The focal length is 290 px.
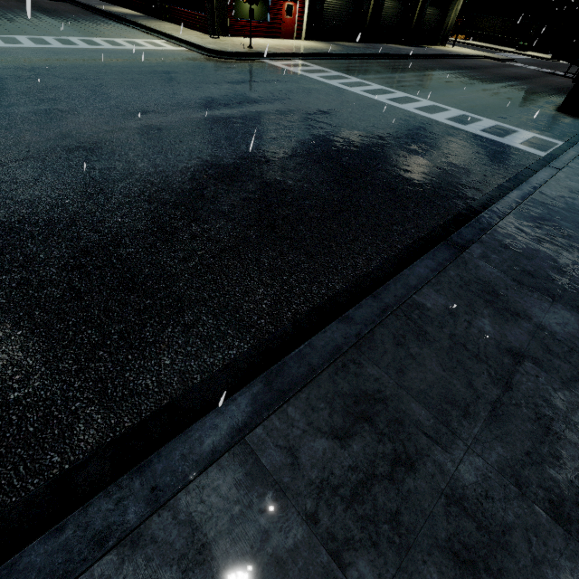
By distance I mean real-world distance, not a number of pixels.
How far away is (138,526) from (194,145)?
23.3 ft

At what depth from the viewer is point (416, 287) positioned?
3.71m

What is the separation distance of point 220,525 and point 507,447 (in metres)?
2.37

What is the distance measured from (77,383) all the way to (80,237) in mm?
2361

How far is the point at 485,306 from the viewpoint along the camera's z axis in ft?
11.9

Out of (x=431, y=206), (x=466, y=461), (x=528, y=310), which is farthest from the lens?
(x=431, y=206)

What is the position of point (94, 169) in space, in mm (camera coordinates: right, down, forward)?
(-3699, -2274, 5492)

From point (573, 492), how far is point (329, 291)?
2803 mm

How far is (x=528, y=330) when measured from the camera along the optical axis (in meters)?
3.42

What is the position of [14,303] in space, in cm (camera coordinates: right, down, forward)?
(-305, 16, 321)

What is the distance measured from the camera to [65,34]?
1486cm

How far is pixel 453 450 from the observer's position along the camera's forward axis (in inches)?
93.4

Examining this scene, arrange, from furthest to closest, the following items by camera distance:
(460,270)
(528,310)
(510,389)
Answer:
(460,270)
(528,310)
(510,389)

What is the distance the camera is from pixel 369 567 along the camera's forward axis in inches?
71.8

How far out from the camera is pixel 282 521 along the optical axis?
6.35 ft

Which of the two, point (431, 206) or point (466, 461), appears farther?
point (431, 206)

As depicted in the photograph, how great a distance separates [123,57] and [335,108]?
9.78 metres

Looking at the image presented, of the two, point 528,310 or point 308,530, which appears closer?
point 308,530

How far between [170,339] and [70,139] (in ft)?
19.8

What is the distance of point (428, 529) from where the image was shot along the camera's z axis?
199 centimetres

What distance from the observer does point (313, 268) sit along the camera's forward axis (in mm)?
4191

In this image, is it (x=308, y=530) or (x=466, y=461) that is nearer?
(x=308, y=530)

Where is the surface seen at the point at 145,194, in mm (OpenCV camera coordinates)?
(-2525, -1654, 5066)
